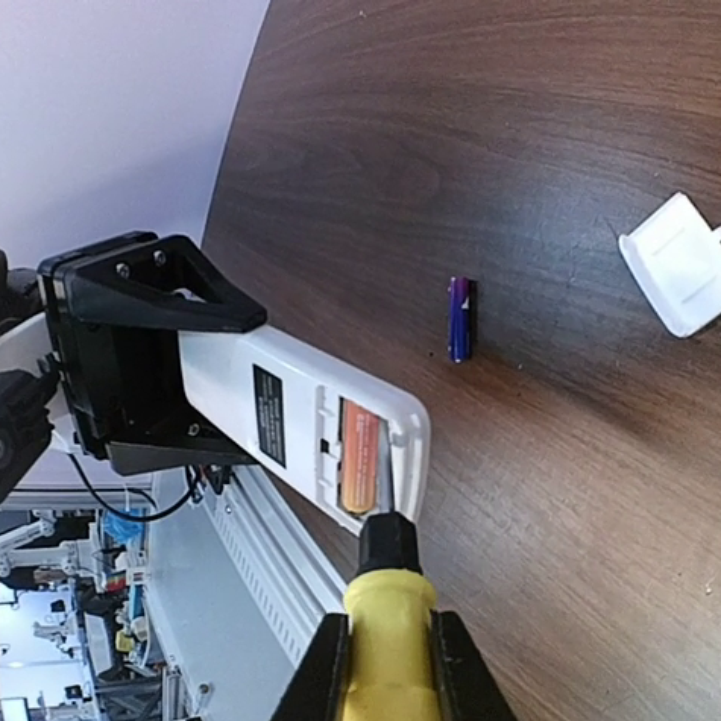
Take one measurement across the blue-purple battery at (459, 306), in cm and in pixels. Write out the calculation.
Real size: about 4.4 cm
Edges: (459, 277), (459, 362)
Size in pixels = 362 - 277 = 85 px
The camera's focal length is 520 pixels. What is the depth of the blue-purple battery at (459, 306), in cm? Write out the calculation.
Depth = focal length * real size / size in pixels = 520 * 4.4 / 85 = 26.9 cm
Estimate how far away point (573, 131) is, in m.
0.215
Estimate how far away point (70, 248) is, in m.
0.590
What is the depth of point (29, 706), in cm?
240.5
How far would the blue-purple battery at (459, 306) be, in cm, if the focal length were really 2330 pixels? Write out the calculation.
Depth = focal length * real size / size in pixels = 2330 * 4.4 / 85 = 120.6 cm
